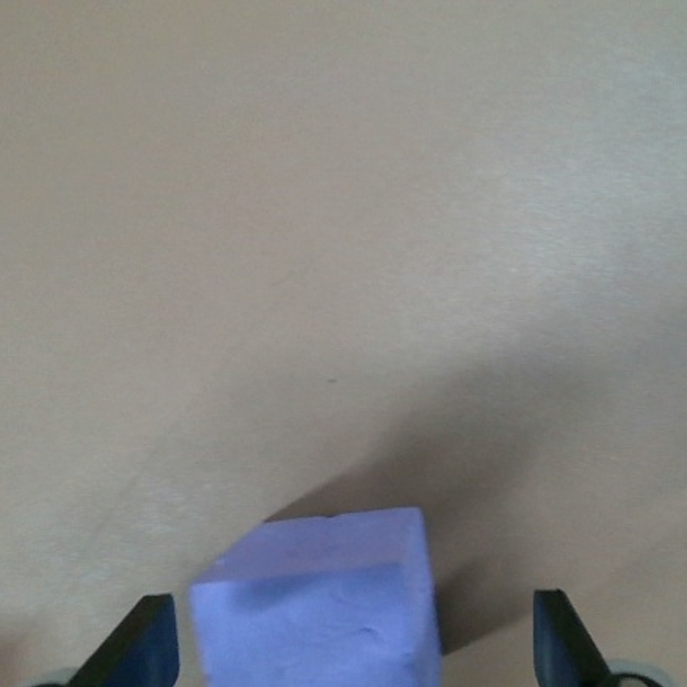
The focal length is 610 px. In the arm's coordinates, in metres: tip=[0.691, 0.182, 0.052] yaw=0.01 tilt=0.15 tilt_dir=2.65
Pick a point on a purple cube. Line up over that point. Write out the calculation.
Purple cube: pixel (319, 653)
Spot straight below the gripper: (357, 599)
Offset right in the image ~ -0.009 m
Offset up in the image ~ -0.013 m
Image right, in the arm's axes = (cos(yaw), sin(yaw)) = (cos(0.01), sin(0.01)) = (1.000, 0.010)
Image up, in the arm's axes = (-sin(yaw), cos(yaw)) = (-0.010, 1.000)
Move = offset right * image right + offset up * image up = -0.009 * (1.000, 0.010) + (-0.013) * (-0.010, 1.000) = (-0.009, -0.013) m
New position = tip + move = (0.691, 0.182) + (-0.009, -0.013) = (0.682, 0.169) m
Distance to move = sqrt((-0.009)**2 + (-0.013)**2) = 0.016 m
Lined up before the move (within 0.02 m)? 0.016 < 0.02, so yes
